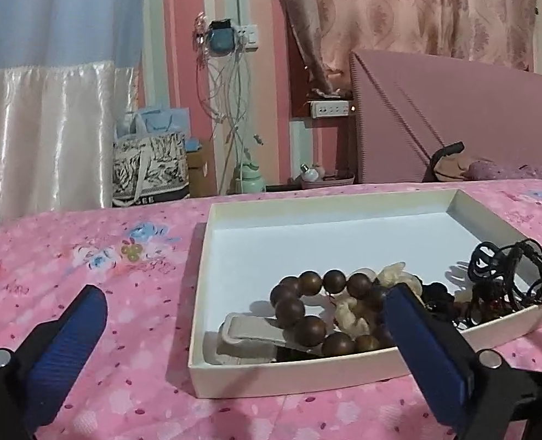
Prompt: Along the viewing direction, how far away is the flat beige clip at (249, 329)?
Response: around 0.198 meters

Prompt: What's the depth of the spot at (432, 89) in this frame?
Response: around 1.138 meters

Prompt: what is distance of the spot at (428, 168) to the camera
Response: around 1.191 meters

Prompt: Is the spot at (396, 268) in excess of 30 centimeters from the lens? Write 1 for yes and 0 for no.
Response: 0

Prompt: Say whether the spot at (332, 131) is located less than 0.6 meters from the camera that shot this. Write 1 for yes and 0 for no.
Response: 0

